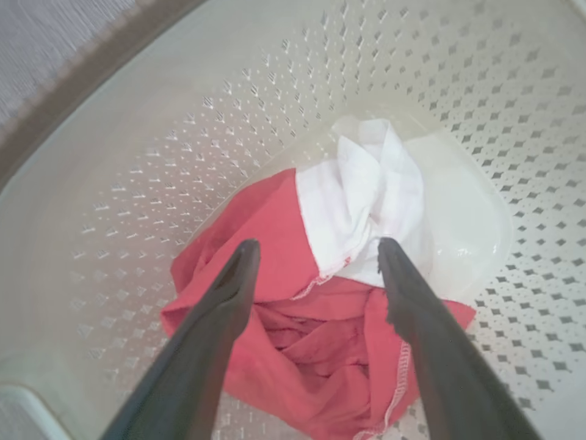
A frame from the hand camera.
> Which of these is closer to the viewer: the point at (269,114) or the point at (273,36)?
point at (273,36)
> Could you estimate how far the clothing at (317,342) is from the camera in inches? Number only.
8.0
> Depth reading at the point at (362,59) in inches? Number only.
7.3
> Could you estimate how far the point at (314,84) is from the camera in inches? Number only.
7.3
> how far between the point at (273,36) and the point at (248,128)
Give it in inches. Number only.
2.2
> Figure out the depth difference between the point at (248,128) and the closer point at (105,177)
Give it in inches. Number only.
1.4
> How far do you reckon the clothing at (317,342) is from the point at (10,382) in inches? Number only.
6.0
